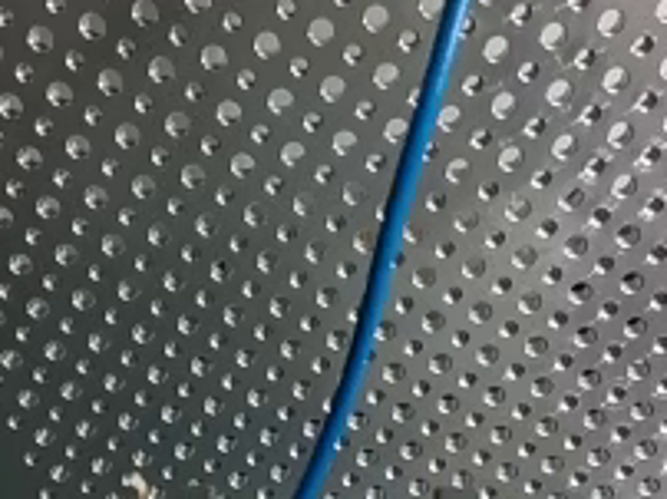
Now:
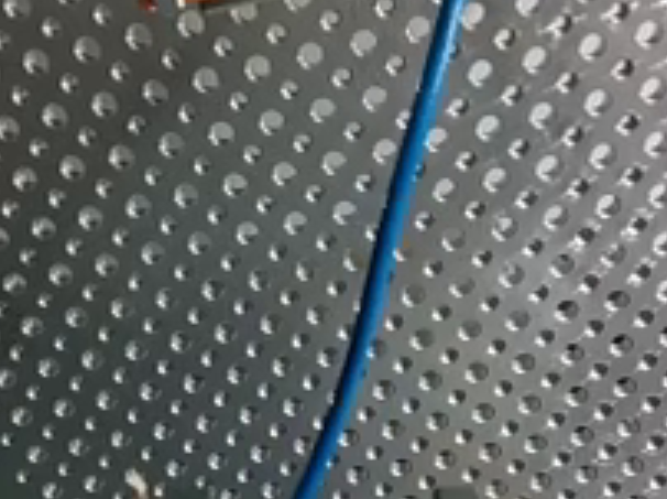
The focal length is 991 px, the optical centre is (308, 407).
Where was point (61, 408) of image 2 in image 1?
[52, 350]
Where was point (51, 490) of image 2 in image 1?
[43, 436]
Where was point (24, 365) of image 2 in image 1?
[13, 304]
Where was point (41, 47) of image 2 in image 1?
out of view
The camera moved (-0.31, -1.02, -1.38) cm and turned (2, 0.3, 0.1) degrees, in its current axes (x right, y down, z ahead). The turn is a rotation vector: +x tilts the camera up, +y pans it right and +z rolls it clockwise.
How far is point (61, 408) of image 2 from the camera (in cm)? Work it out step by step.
Match in image 1: (52, 350)
Lens distortion: small
Corrected for the turn = (52, 350) rotated by (-2, -0.3, -0.1) degrees = (47, 385)
Parallax in y = 385 - 408 = -23 px
Pixels from centre = 385 - 407 = -22 px
Depth = (focal length · move down - pixels from centre · move ahead) / parallax = (991 · (-1.02) - (-22) · (-1.38)) / (-23) = (-1010.82 - 30.36) / (-23) = -1041.18 / (-23) = 45.3 cm
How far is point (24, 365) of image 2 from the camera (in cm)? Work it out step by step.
Match in image 1: (13, 304)
Lens distortion: small
Corrected for the turn = (13, 304) rotated by (-2, -0.3, -0.1) degrees = (8, 339)
Parallax in y = 339 - 365 = -26 px
Pixels from centre = 339 - 407 = -68 px
Depth = (focal length · move down - pixels from centre · move ahead) / parallax = (991 · (-1.02) - (-68) · (-1.38)) / (-26) = (-1010.82 - 93.84) / (-26) = -1104.66 / (-26) = 42.5 cm
